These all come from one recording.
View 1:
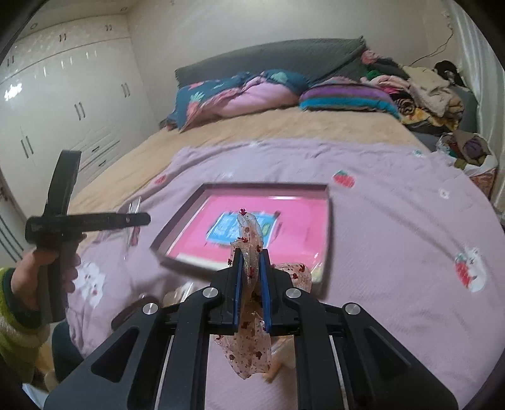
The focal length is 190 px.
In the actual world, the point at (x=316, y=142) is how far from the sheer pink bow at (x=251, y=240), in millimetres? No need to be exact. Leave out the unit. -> 590
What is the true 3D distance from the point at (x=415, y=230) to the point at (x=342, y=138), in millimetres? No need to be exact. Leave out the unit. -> 489
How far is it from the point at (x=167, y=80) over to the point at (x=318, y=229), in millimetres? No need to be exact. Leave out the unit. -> 2808
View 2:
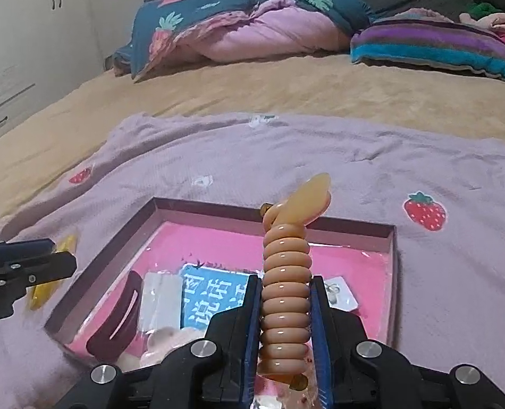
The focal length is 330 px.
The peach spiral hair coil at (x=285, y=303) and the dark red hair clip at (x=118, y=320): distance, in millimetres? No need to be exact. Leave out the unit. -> 230
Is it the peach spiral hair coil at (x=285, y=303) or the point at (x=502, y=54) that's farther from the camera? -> point at (x=502, y=54)
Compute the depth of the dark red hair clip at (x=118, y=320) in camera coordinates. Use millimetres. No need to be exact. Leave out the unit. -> 277
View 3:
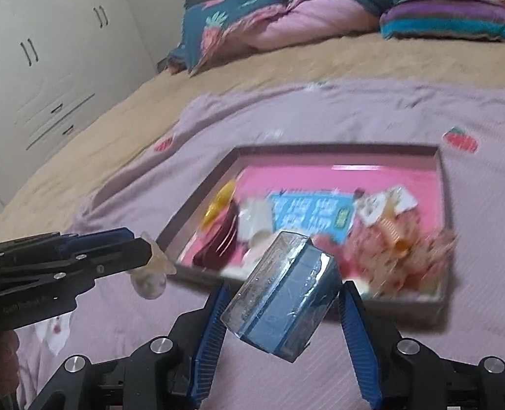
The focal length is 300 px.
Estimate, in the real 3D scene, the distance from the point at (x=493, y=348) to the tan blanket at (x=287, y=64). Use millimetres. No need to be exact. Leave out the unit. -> 998
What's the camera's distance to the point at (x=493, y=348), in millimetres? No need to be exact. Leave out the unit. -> 155
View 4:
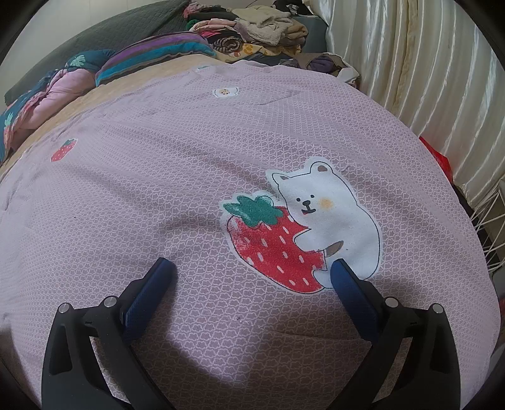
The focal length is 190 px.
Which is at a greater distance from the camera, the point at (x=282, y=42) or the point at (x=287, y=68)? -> point at (x=282, y=42)
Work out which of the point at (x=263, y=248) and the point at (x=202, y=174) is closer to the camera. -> point at (x=263, y=248)
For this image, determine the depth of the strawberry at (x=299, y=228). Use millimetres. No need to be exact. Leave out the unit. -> 100
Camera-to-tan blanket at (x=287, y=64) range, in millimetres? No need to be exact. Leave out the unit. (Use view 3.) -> 951
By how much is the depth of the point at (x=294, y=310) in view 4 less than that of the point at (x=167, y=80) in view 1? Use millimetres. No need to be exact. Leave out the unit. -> 1996
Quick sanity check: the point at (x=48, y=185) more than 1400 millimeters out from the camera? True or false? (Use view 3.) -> False.
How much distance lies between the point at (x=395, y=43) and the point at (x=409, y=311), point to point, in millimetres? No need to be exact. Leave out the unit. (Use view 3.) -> 981
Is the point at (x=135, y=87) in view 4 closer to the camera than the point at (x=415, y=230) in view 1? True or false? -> False.
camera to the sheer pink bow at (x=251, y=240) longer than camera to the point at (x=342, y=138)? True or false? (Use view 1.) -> False.
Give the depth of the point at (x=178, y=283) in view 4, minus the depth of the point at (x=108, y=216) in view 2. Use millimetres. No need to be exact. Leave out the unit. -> -353
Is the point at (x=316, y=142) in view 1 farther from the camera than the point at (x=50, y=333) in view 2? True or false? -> True.
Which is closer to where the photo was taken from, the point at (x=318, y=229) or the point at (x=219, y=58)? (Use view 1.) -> point at (x=318, y=229)
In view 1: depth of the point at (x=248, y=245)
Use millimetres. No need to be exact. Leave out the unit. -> 121
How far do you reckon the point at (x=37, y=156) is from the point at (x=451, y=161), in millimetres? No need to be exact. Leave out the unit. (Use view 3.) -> 2420
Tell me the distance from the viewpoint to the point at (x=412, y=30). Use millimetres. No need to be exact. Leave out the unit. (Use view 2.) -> 878
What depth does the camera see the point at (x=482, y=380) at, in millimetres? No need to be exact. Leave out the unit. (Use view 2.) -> 54
